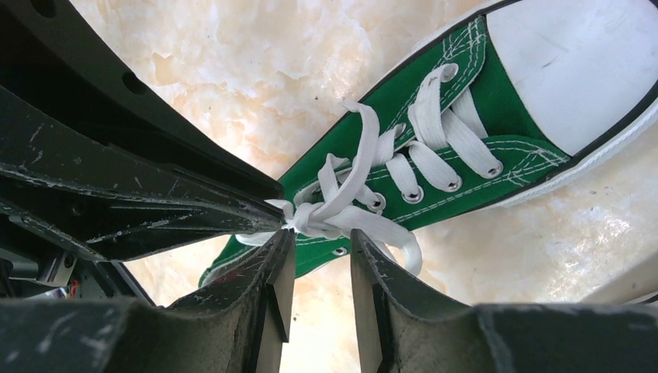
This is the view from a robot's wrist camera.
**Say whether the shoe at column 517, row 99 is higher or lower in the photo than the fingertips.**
In the photo, the shoe at column 517, row 99 appears higher than the fingertips.

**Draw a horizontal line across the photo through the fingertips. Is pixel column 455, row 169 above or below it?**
In the photo, pixel column 455, row 169 is above the fingertips.

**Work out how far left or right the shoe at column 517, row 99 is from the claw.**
Close to 3.1 in right.

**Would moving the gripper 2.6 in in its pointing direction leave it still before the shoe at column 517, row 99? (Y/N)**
N

